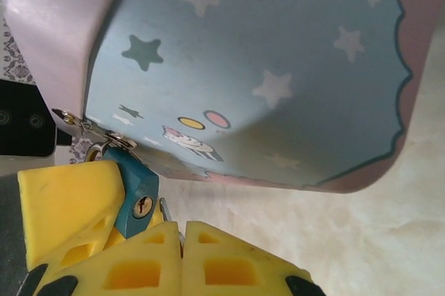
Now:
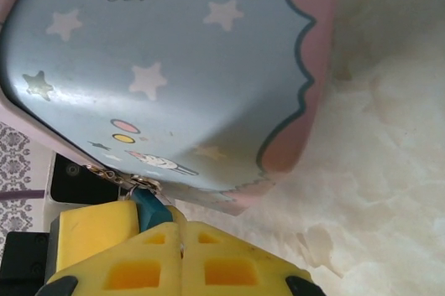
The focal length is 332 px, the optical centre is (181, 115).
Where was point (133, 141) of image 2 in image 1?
moved
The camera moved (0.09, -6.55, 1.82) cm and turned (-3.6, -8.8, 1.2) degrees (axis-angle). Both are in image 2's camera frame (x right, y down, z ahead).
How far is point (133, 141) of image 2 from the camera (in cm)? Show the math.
Match in image 1: it moved, so can't triangulate
Depth by eye ≈ 7.5 cm
